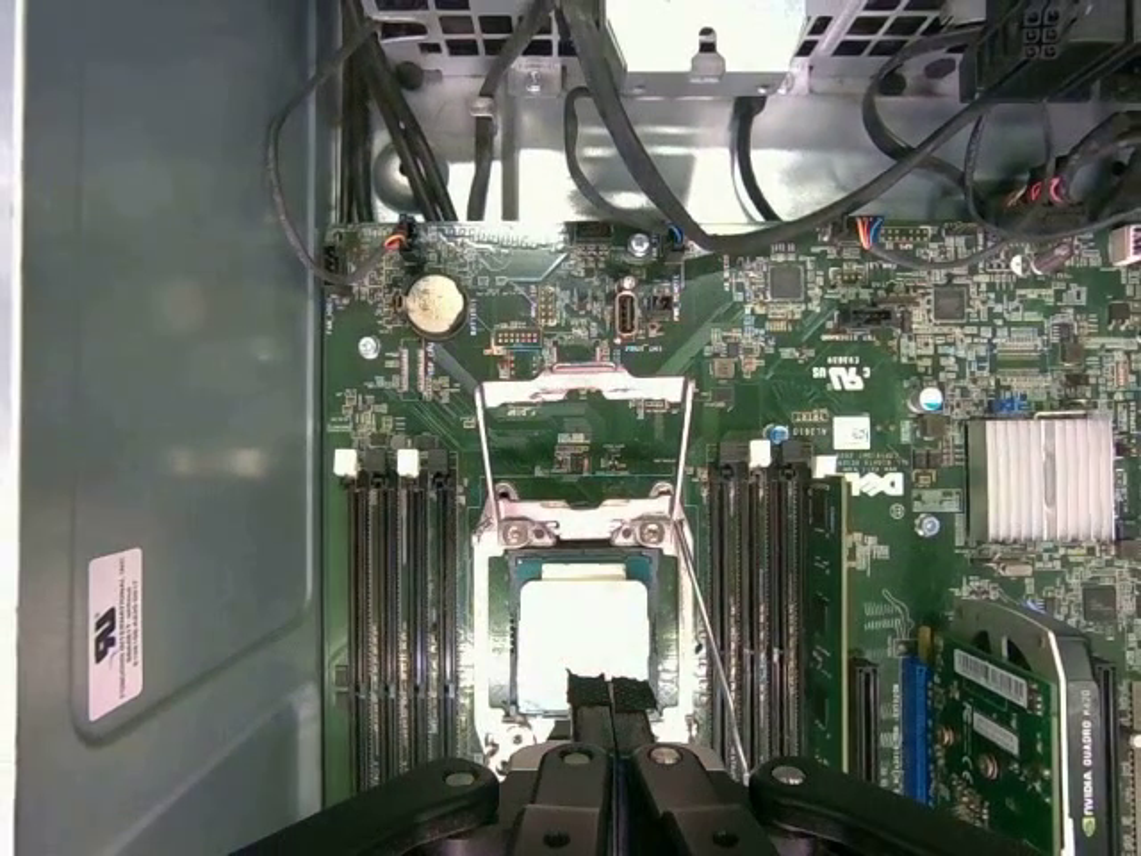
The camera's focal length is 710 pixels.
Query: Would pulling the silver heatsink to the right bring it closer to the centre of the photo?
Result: No
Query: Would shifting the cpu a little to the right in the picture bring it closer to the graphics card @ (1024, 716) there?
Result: Yes
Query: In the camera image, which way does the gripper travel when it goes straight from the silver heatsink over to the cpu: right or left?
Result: Left
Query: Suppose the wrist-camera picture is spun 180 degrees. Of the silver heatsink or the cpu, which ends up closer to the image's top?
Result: The cpu
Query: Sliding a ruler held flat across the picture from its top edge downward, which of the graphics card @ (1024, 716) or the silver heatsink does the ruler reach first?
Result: The silver heatsink
